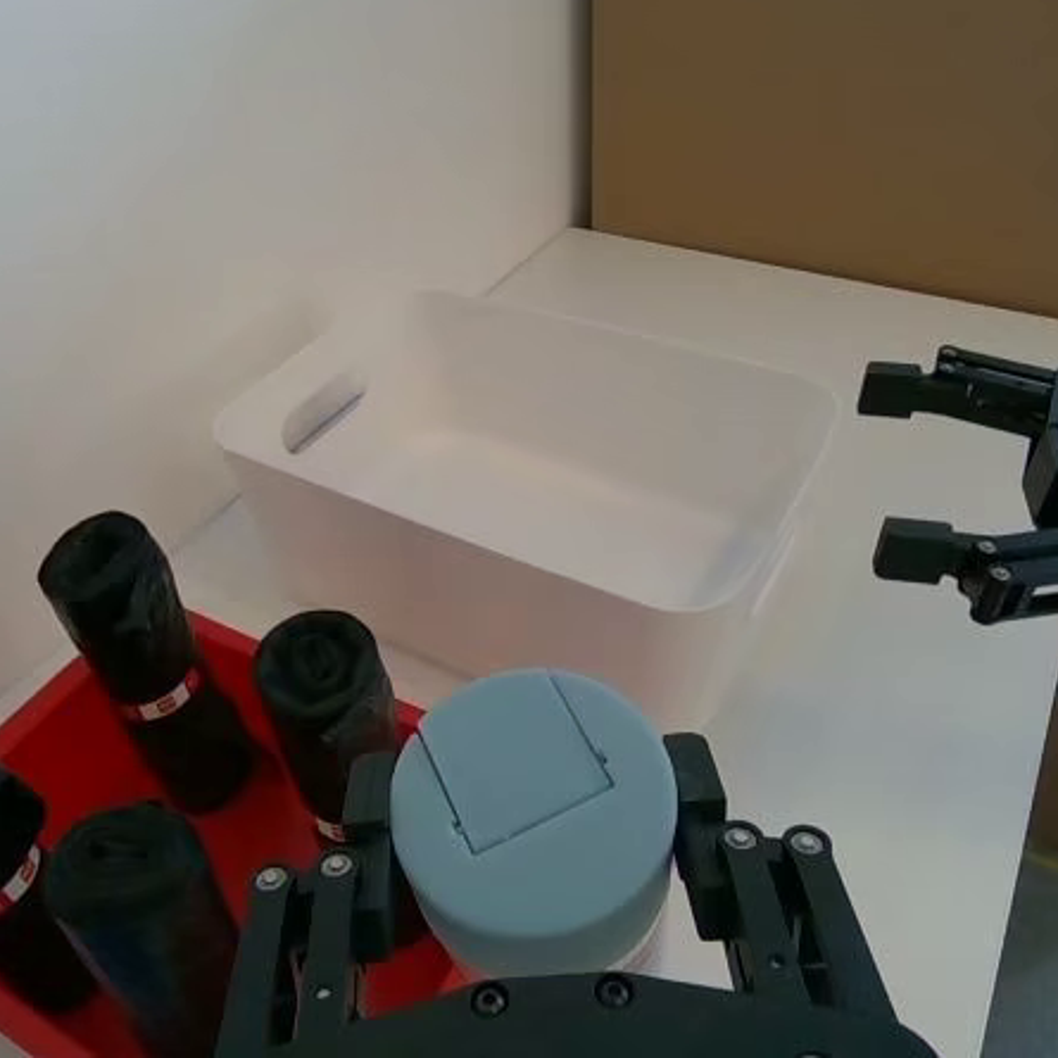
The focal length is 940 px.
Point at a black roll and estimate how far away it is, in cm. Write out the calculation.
Pixel: (105, 576)
Edges: (107, 689), (192, 638)
Size in pixels = √((192 - 107)² + (689 - 638)²) = 99 px
Physical size ≈ 3.8 cm
Distance from the camera = focal length · physical size / size in pixels = 940 · 3.8 / 99 = 36.1 cm
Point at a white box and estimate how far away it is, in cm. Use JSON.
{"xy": [514, 486], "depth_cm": 62.4}
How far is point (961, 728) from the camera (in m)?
0.46
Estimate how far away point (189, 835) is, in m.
0.27
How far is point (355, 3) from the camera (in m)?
0.60
